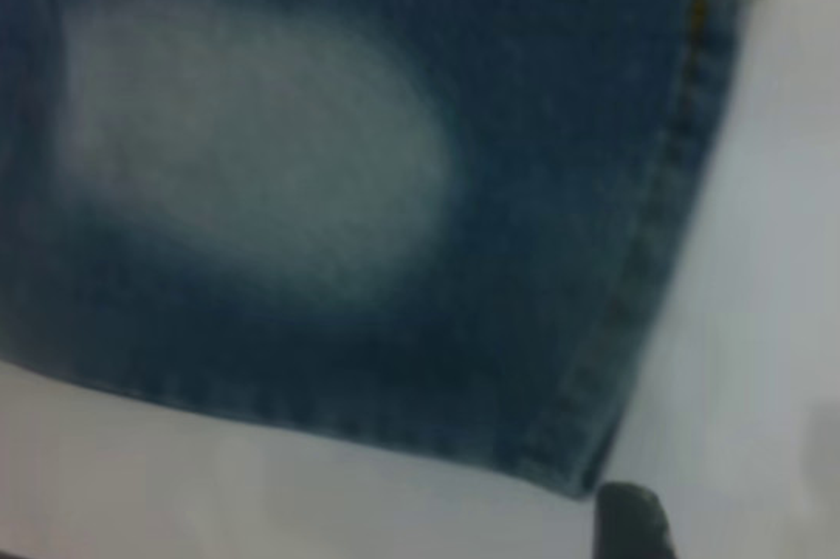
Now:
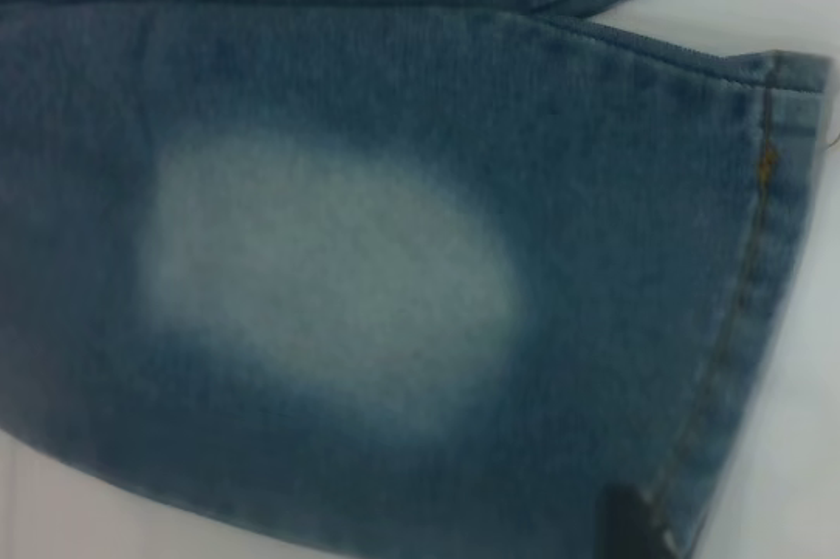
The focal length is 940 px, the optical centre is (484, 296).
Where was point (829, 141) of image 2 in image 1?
out of view
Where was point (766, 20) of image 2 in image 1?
out of view
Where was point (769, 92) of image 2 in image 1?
out of view
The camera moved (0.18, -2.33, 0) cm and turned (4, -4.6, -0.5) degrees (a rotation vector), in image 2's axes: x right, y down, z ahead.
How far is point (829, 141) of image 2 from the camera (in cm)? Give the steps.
Match in image 1: out of view, so can't triangulate
Estimated depth: about 27.1 cm
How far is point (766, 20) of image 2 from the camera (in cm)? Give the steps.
Match in image 1: out of view, so can't triangulate
Estimated depth: about 28.2 cm
